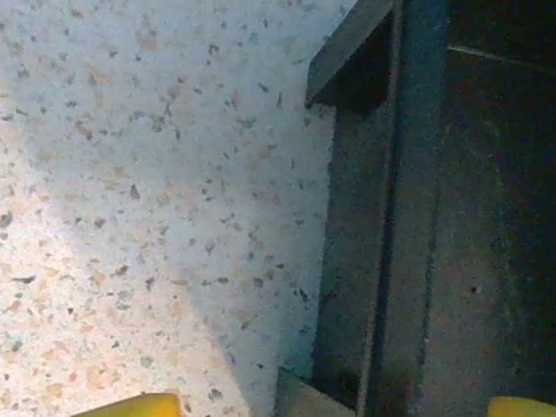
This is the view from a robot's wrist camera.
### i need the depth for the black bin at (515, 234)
19.5 cm.

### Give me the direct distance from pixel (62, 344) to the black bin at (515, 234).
13.8 cm.

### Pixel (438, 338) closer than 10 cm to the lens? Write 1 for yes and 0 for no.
0

